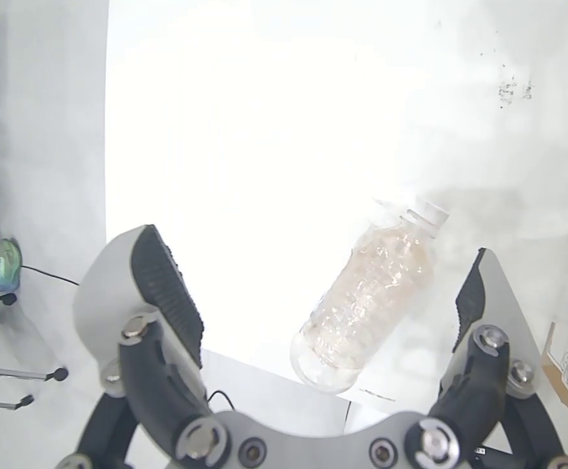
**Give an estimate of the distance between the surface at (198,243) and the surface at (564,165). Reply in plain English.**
The distance of the surface at (198,243) from the surface at (564,165) is about 13.6 inches.

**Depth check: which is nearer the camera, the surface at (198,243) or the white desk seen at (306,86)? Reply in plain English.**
Of the two, the surface at (198,243) and the white desk seen at (306,86), the one nearest the camera is the white desk seen at (306,86).

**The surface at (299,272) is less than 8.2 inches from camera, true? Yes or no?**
no

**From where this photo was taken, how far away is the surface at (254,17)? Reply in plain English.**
Seen from the camera, the surface at (254,17) lies at a depth of 11.0 inches.

